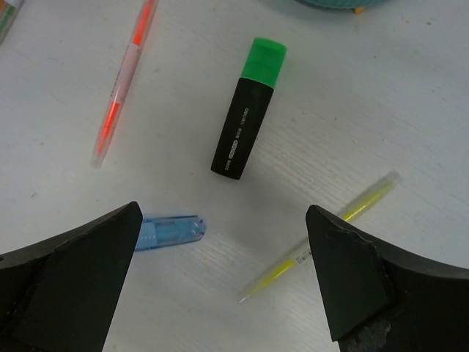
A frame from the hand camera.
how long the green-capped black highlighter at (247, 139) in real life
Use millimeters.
105 millimeters.
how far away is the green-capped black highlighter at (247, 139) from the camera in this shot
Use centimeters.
21.4 centimeters.
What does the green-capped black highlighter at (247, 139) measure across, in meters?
0.027 meters.
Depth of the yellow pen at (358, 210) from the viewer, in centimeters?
21.8 centimeters.
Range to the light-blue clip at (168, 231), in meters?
0.220 meters.
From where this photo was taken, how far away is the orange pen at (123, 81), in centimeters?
22.9 centimeters.
